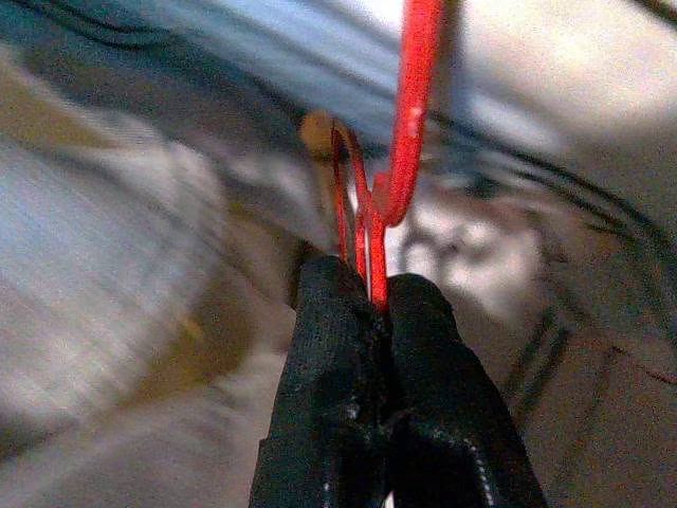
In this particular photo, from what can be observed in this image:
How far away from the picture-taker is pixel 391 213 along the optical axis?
0.082 m

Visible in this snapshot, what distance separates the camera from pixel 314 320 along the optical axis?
7.0cm

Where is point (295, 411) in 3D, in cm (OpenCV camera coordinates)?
(-0.6, 2.2, 6.0)

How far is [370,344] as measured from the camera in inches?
2.62

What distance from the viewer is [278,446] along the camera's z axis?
0.058 m

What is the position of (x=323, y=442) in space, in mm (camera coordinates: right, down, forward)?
(-2, 25, 55)

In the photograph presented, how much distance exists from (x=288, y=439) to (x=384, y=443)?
1.3 centimetres

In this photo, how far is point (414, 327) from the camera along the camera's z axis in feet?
0.234

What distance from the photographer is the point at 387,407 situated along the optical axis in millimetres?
63

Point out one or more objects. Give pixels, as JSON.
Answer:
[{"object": "hanger", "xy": [407, 127]}]

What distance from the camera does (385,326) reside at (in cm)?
7.4

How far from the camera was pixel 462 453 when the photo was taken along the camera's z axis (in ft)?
0.182
